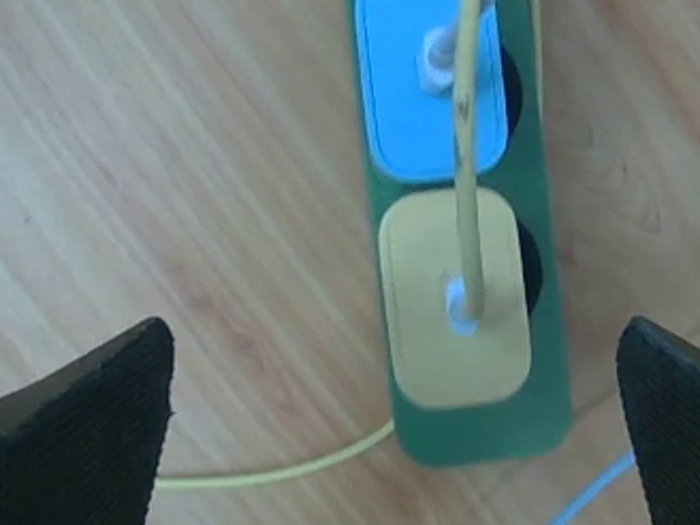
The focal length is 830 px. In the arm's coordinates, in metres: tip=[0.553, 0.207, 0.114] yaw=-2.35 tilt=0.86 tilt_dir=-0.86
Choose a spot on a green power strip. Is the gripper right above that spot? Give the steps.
Green power strip: pixel (523, 425)
Spot straight below the gripper: (391, 334)
Gap right in the picture ≈ 0.034 m
Gap up in the picture ≈ -0.028 m
Picture right, in the arm's axes = (cos(yaw), sin(yaw)) = (cos(-2.35), sin(-2.35)) = (-0.703, -0.711)
Picture up, in the arm's axes = (-sin(yaw), cos(yaw)) = (0.711, -0.703)
Move = gap right · picture right + gap up · picture up = 0.034 · (-0.703, -0.711) + (-0.028) · (0.711, -0.703) = (-0.044, -0.004) m
New position = tip + move = (0.553, 0.207) + (-0.044, -0.004) = (0.509, 0.203) m
Length of the move = √((-0.044)² + (-0.004)²) = 0.044 m
Lined up (within 0.02 m)? 0.044 ≥ 0.02, so no
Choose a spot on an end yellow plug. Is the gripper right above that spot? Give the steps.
End yellow plug: pixel (447, 368)
Spot straight below the gripper: (391, 334)
Gap right in the picture ≈ 0.011 m
Gap up in the picture ≈ -0.006 m
Picture right, in the arm's axes = (cos(yaw), sin(yaw)) = (cos(-2.35), sin(-2.35)) = (-0.703, -0.711)
Picture up, in the arm's axes = (-sin(yaw), cos(yaw)) = (0.711, -0.703)
Move = gap right · picture right + gap up · picture up = 0.011 · (-0.703, -0.711) + (-0.006) · (0.711, -0.703) = (-0.012, -0.004) m
New position = tip + move = (0.553, 0.207) + (-0.012, -0.004) = (0.541, 0.203) m
Length of the move = √((-0.012)² + (-0.004)²) = 0.013 m
Lined up (within 0.02 m)? 0.013 < 0.02, so yes
